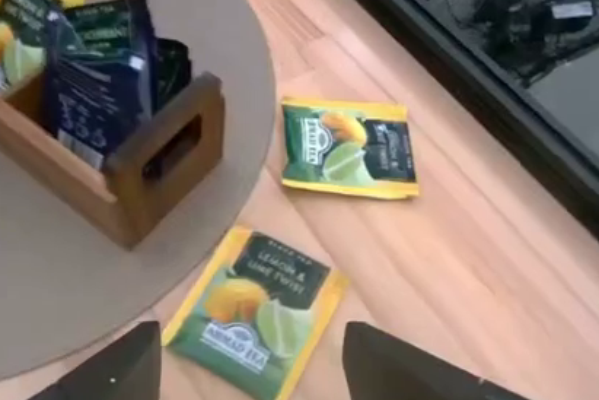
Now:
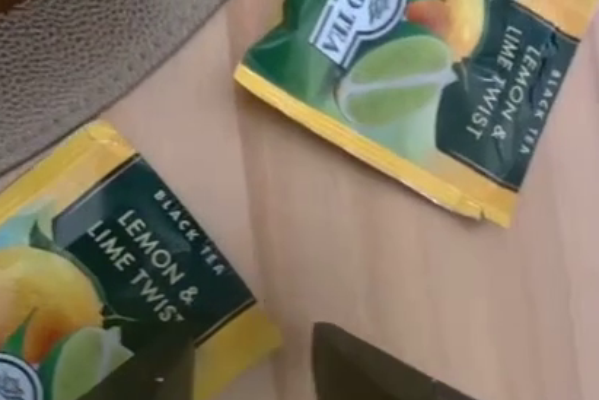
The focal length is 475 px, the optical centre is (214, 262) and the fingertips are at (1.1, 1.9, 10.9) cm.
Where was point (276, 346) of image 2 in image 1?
[350, 280]
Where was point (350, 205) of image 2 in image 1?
[351, 214]
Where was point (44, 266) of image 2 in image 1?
[237, 284]
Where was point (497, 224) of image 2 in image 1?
[414, 195]
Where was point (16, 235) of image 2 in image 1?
[221, 276]
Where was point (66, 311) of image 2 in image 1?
[253, 298]
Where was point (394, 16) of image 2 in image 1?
[330, 141]
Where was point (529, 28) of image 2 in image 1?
[384, 125]
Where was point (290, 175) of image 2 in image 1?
[321, 213]
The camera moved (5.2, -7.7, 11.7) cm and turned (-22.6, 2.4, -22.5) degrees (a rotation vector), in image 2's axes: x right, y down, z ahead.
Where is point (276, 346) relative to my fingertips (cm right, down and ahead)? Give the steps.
Match in image 1: (350, 280)
Lens distortion: small
Without the rotation = (350, 280) rotated by (22.6, -2.4, 22.5) degrees = (354, 142)
Disparity in y = 142 − 346 = -204 px
Pixels from centre = 142 − 262 = -120 px
Depth = (focal length × move down − pixels from centre × move ahead) / disparity = (475 × (-7.7) − (-120) × 11.7) / (-204) = (-3657.5 − (-1404)) / (-204) = -2253.5 / (-204) = 11.0 cm
Right of the camera = (x − centre x) × depth / focal length = (276 − 214) × 11.0 / 475 = 1.4 cm
Down from the camera = (y − centre y) × depth / focal length = (346 − 262) × 11.0 / 475 = 1.9 cm
From the fingertips = (right, down, depth) − fingertips = (1.4, 1.9, 11.0) − (1.1, 1.9, 10.9) = (0.3, 0.0, 0.1) cm
Would the fingertips close on that exact spot? yes
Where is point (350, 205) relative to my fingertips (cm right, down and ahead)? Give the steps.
Match in image 1: (351, 214)
Lens distortion: small
Without the rotation = (351, 214) rotated by (22.6, -2.4, 22.5) degrees = (390, 75)
Disparity in y = 75 − 205 = -130 px
Pixels from centre = 75 − 262 = -187 px
Depth = (focal length × move down − pixels from centre × move ahead) / disparity = (475 × (-7.7) − (-187) × 11.7) / (-130) = (-3657.5 − (-2187.9)) / (-130) = -1469.6 / (-130) = 11.3 cm
Right of the camera = (x − centre x) × depth / focal length = (350 − 214) × 11.3 / 475 = 3.2 cm
Down from the camera = (y − centre y) × depth / focal length = (205 − 262) × 11.3 / 475 = -1.4 cm
From the fingertips = (right, down, depth) − fingertips = (3.2, -1.4, 11.3) − (1.1, 1.9, 10.9) = (2.1, -3.3, 0.4) cm
Would the fingertips close on that exact spot? no
